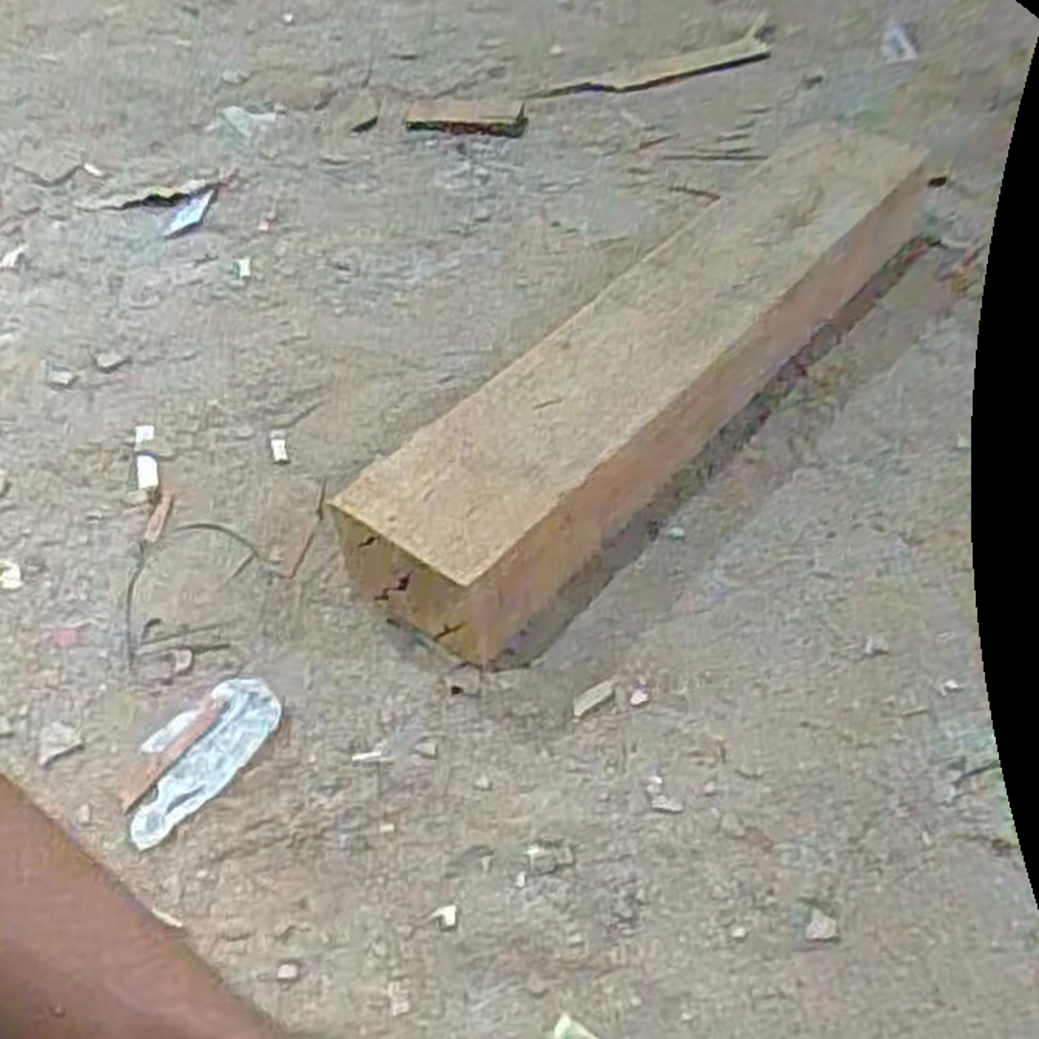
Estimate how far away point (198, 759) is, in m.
0.562
